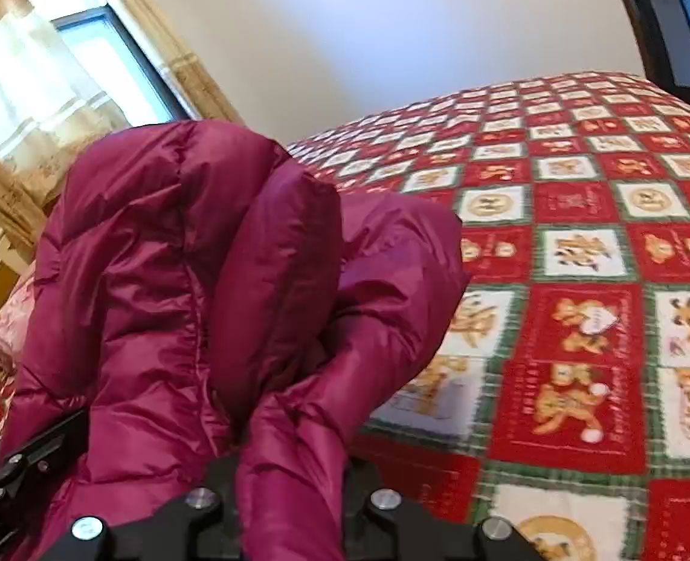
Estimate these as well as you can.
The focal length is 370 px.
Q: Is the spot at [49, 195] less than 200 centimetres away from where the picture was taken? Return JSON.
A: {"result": true}
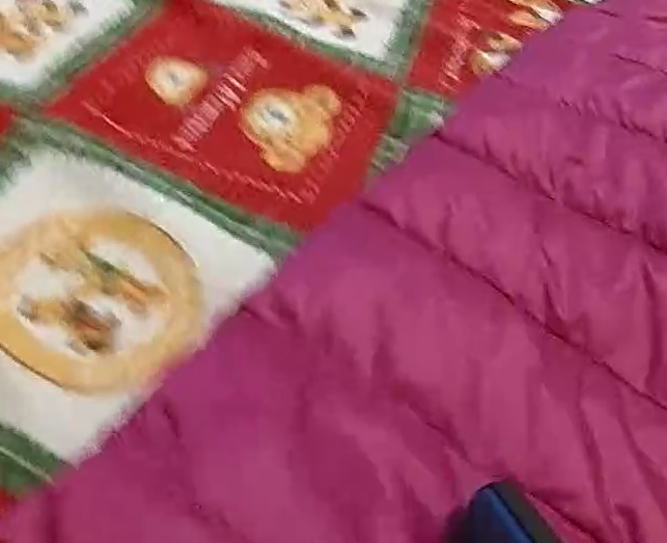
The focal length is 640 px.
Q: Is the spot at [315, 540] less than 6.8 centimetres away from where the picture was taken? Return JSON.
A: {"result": false}
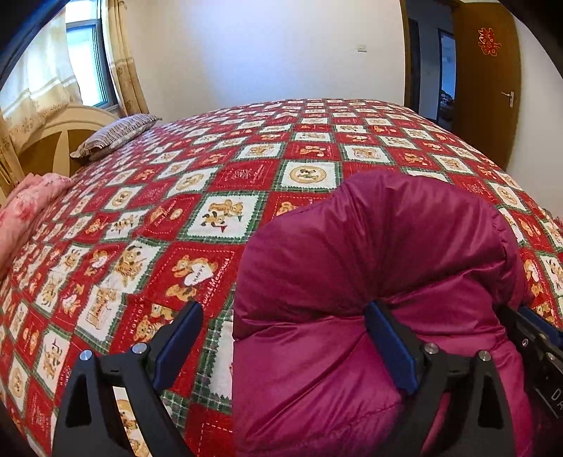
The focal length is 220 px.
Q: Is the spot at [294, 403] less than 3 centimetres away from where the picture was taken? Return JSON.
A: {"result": false}
